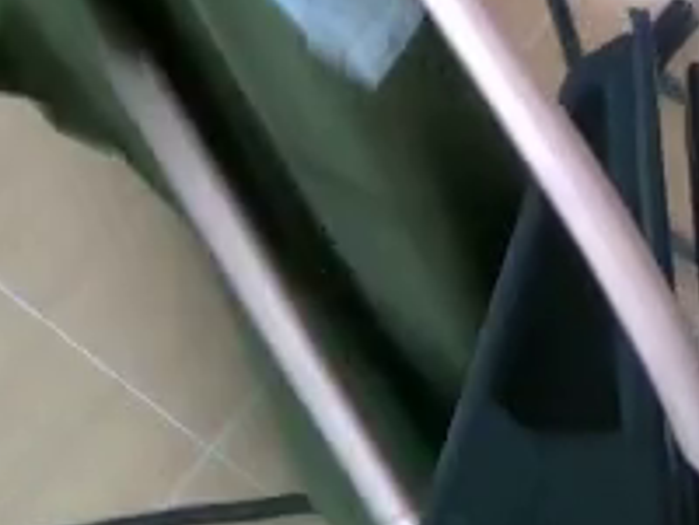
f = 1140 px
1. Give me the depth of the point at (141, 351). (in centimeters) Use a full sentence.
The z-distance from the camera to the point at (141, 351) is 135.7 centimeters.
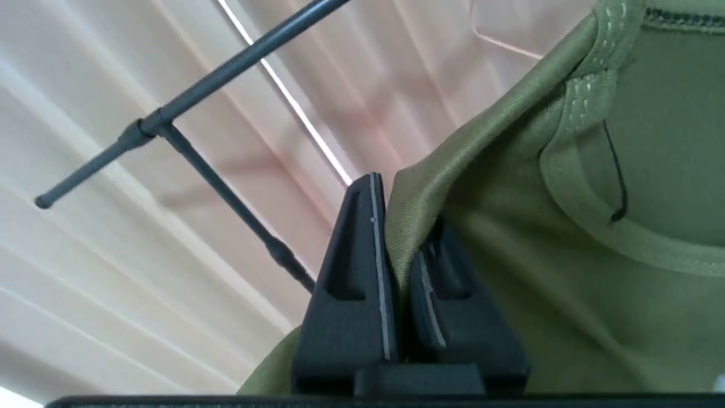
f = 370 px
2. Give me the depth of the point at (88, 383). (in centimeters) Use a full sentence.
The z-distance from the camera to the point at (88, 383) is 124.3 centimeters.
